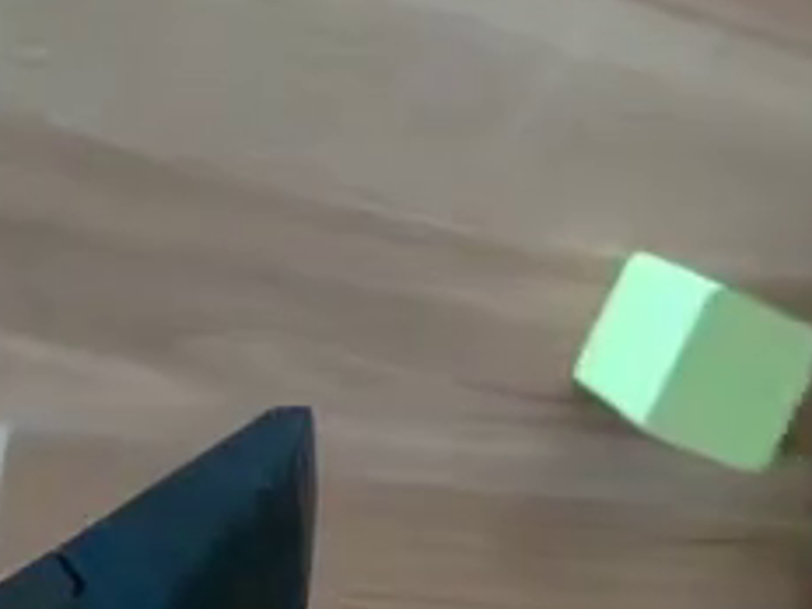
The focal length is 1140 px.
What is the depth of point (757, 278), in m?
0.246
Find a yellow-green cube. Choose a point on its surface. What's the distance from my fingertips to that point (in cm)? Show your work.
Where the fingertips would meet: pixel (579, 450), depth ≈ 10.9 cm
Yellow-green cube: pixel (701, 362), depth ≈ 20.7 cm
Ahead = object depth − fingertip depth = 20.7 − 10.9 = 9.8 cm
Right of the fingertips ≈ 3.2 cm
Down from the fingertips ≈ 0.1 cm
Total distance = √(ahead² + right² + down²) = √(9.8² + 3.2² + 0.1²) = 10.3 cm
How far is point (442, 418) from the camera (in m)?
0.226
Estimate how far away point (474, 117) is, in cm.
21.5
